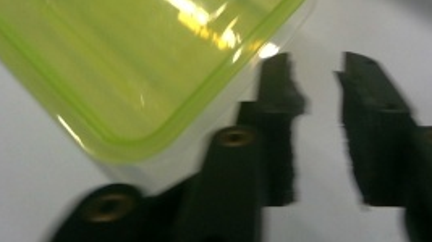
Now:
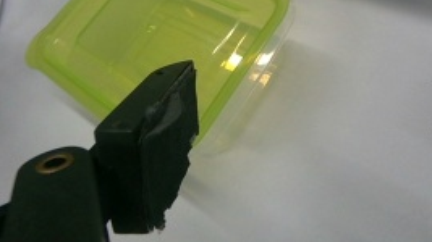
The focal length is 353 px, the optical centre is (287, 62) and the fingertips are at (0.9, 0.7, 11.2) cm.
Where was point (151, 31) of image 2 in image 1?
out of view
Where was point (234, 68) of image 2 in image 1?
[227, 53]
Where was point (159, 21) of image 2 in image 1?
out of view
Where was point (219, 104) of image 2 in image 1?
[206, 94]
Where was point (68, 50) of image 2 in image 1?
out of view
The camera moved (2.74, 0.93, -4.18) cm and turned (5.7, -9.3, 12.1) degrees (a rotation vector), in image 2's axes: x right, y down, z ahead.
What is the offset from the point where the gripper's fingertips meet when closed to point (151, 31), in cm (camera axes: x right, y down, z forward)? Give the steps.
In image 1: out of view, so can't triangulate
Estimated depth ≈ 26.1 cm
Right of the camera = (x − centre x) × depth / focal length = (151 − 287) × 26.1 / 353 = -10.1 cm
Down from the camera = (y − centre y) × depth / focal length = (31 − 62) × 26.1 / 353 = -2.3 cm
From the fingertips = (right, down, depth) − fingertips = (-10.1, -2.3, 26.1) − (0.9, 0.7, 11.2) = (-11.0, -3.0, 14.9) cm
Is that point where the fingertips would close? no
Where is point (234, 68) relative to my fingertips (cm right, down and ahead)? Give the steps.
In image 1: (227, 53)
Lens distortion: small
Corrected for the turn = (227, 53) rotated by (-5.7, 9.3, -12.1) degrees = (288, 95)
Shift in x = 288 − 234 = 54 px
Pixels from centre = 288 − 287 = 1 px
Depth = (focal length × move right − pixels from centre × move ahead) / shift = (353 × 2.74 − 1 × (-4.18)) / 54 = (967.22 − (-4.18)) / 54 = 971.4 / 54 = 18.0 cm
Right of the camera = (x − centre x) × depth / focal length = (234 − 287) × 18.0 / 353 = -2.7 cm
Down from the camera = (y − centre y) × depth / focal length = (68 − 62) × 18.0 / 353 = 0.3 cm
From the fingertips = (right, down, depth) − fingertips = (-2.7, 0.3, 18.0) − (0.9, 0.7, 11.2) = (-3.6, -0.4, 6.8) cm
Is that point where the fingertips would close? no
